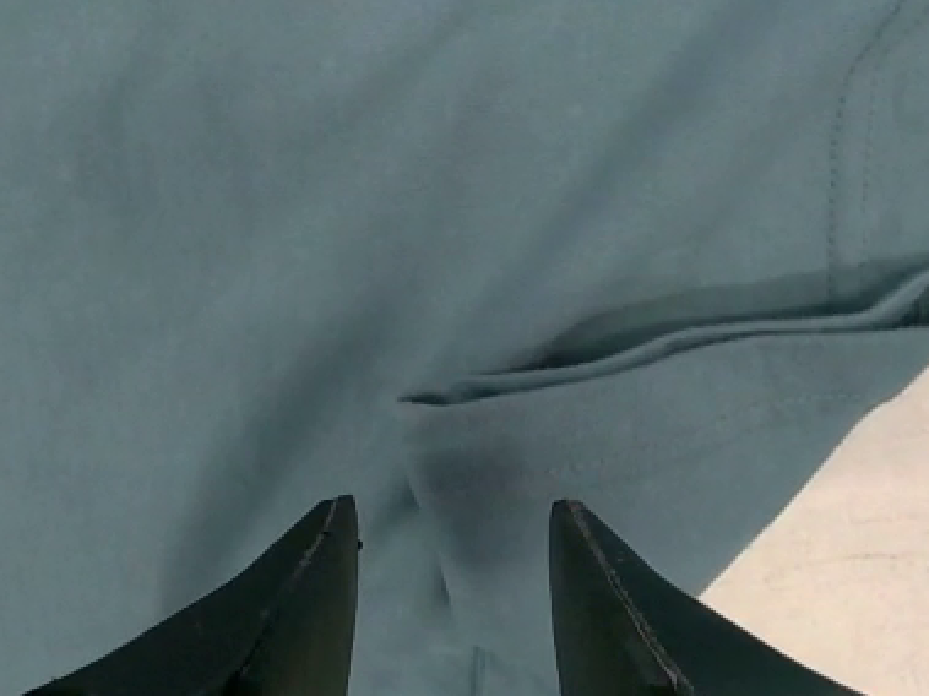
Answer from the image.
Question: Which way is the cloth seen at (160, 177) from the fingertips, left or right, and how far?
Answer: Roughly 0.052 m to the left for the cloth seen at (160, 177).

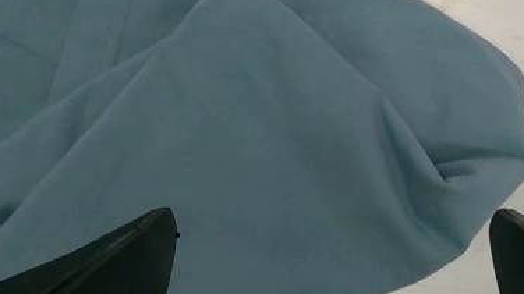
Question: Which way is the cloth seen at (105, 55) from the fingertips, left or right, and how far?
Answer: Roughly 0.109 m to the left for the cloth seen at (105, 55).

